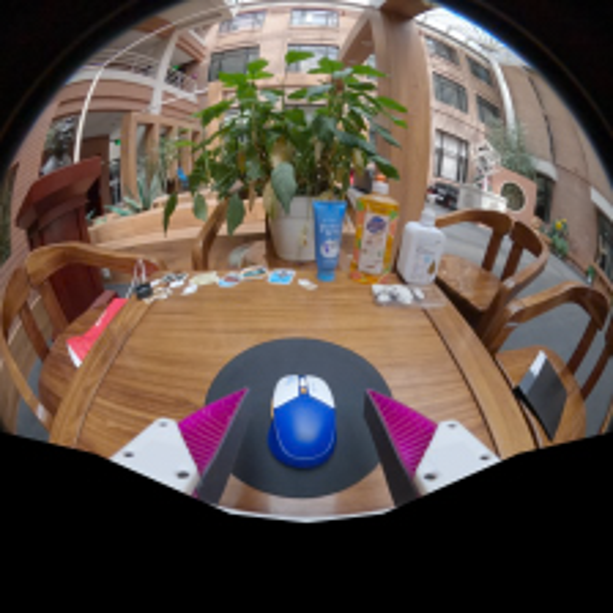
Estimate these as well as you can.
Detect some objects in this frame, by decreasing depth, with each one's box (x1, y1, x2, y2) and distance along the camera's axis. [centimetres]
1. wooden chair: [435, 211, 547, 337], 78.1 cm
2. small sticker: [241, 265, 268, 279], 51.0 cm
3. small sticker: [268, 268, 296, 285], 49.2 cm
4. small sticker: [189, 271, 219, 285], 48.7 cm
5. small sticker: [216, 274, 241, 287], 47.5 cm
6. white pump bottle: [397, 205, 446, 285], 43.2 cm
7. clear plastic packet: [372, 285, 446, 309], 42.7 cm
8. blue squeeze tube: [312, 200, 348, 282], 41.6 cm
9. orange soap bottle: [350, 175, 400, 285], 39.9 cm
10. black round mouse pad: [205, 339, 391, 498], 28.3 cm
11. blue computer mouse: [268, 375, 337, 468], 18.5 cm

